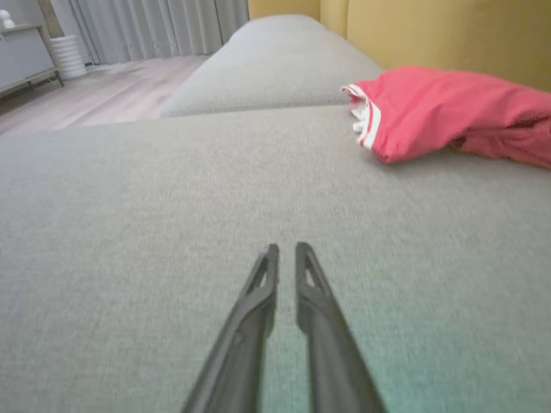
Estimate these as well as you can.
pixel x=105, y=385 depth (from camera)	13 cm
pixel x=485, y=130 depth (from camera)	24 cm
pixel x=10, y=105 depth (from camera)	225 cm
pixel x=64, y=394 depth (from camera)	13 cm
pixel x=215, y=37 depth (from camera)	332 cm
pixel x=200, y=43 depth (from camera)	336 cm
